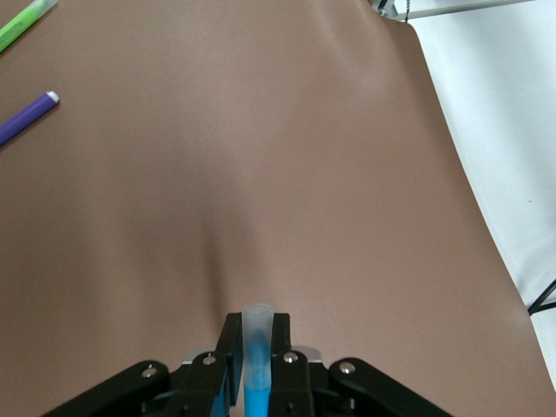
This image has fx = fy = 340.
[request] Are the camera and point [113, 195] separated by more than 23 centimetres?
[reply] Yes
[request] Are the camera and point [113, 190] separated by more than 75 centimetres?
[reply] No
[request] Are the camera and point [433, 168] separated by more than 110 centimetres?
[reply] No
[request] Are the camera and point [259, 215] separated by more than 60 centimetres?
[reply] No
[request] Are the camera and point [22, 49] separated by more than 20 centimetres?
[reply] Yes
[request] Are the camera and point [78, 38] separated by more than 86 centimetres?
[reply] No
